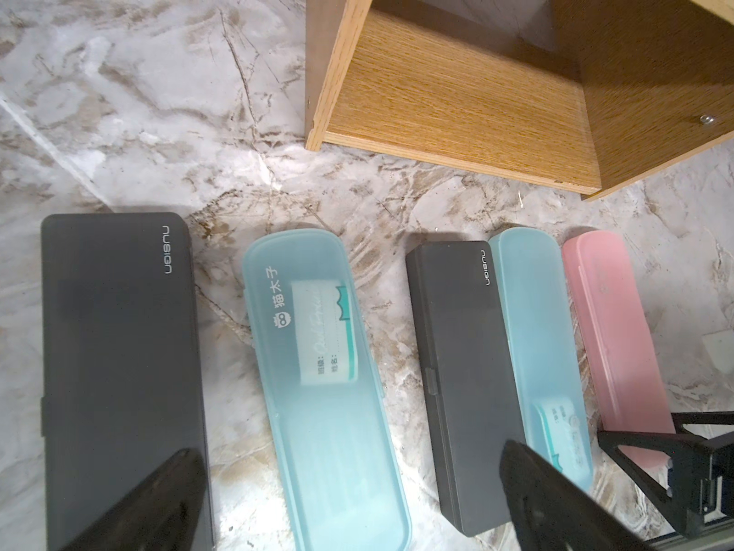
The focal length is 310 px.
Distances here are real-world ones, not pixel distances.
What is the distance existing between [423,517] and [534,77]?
1.295 ft

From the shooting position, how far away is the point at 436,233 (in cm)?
27.7

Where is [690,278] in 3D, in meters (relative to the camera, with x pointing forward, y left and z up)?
(0.403, -0.401, -0.003)

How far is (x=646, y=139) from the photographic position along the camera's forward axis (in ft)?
0.992

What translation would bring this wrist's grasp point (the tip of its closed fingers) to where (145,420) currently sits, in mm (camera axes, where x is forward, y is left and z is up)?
(60, 111, -17)

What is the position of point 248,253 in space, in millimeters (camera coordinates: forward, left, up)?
(198, 78, 13)

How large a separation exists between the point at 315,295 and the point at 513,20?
0.386 meters

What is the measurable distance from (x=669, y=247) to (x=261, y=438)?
504 mm

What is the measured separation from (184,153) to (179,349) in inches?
5.09

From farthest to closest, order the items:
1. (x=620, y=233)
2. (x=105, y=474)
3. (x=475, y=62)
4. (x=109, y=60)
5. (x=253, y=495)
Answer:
(x=620, y=233), (x=475, y=62), (x=109, y=60), (x=253, y=495), (x=105, y=474)

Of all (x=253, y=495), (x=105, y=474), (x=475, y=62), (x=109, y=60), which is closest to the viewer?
(x=105, y=474)

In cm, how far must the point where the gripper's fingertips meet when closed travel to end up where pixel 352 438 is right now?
11.4

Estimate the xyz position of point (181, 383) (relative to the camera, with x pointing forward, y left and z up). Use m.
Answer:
(0.163, 0.102, -0.055)

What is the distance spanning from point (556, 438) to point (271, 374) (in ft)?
0.767

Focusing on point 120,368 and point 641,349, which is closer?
point 120,368

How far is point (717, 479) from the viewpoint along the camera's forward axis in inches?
8.78

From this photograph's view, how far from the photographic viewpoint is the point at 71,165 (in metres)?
0.187

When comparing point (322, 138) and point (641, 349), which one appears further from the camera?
point (641, 349)

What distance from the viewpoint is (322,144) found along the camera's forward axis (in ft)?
0.833

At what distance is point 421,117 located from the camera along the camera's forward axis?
268 mm

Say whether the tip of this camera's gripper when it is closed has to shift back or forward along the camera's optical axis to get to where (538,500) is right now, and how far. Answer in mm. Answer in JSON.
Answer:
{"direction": "back", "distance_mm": 17}

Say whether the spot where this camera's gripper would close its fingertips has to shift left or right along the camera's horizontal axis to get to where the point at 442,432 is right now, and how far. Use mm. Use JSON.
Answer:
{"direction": "right", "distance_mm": 58}

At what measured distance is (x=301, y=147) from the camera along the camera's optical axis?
247 mm

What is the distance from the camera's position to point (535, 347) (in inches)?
10.53

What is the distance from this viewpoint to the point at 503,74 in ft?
1.039

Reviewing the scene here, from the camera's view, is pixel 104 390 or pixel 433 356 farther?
pixel 433 356

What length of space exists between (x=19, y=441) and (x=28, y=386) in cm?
2.6
